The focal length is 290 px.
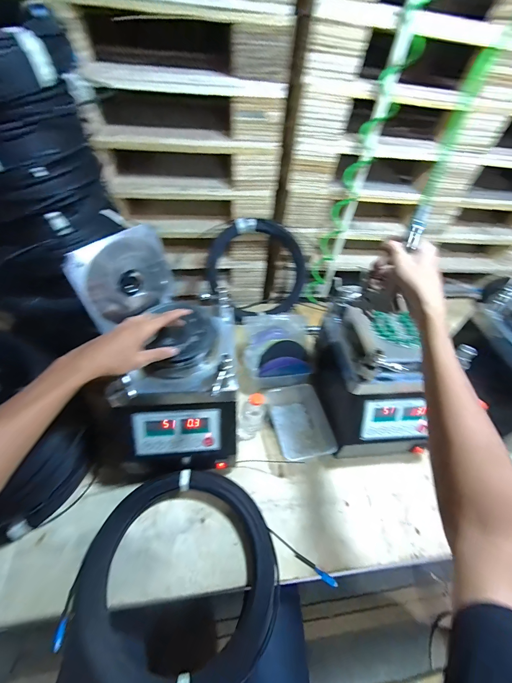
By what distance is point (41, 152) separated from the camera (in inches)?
19.51

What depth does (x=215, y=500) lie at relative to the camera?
0.58 meters

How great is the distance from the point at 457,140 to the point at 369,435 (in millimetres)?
835

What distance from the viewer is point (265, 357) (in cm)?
72.1

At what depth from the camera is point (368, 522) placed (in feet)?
1.91

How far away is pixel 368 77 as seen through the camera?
66.6cm

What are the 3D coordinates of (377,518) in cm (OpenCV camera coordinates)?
(25.0, 36.4, 58.8)

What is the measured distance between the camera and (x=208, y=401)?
51.6 centimetres

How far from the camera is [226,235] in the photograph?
883 mm

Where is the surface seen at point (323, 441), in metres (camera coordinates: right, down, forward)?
(0.158, 0.233, 0.670)

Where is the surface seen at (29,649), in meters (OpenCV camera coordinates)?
(-0.679, 0.924, 0.860)

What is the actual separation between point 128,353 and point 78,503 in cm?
36.0

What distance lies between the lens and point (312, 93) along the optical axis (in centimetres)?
68.1

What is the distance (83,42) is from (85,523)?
37.65 inches

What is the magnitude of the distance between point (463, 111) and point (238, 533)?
1.14 metres

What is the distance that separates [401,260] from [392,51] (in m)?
0.55

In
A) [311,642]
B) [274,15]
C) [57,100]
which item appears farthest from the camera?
[311,642]

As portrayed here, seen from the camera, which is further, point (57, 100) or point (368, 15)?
point (368, 15)

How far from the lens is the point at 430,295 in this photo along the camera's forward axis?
0.38 meters

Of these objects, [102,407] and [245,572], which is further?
[102,407]

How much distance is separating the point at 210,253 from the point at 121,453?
2.027 feet

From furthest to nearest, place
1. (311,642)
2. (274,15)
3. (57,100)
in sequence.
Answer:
(311,642)
(274,15)
(57,100)

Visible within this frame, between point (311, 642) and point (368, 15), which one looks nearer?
point (368, 15)
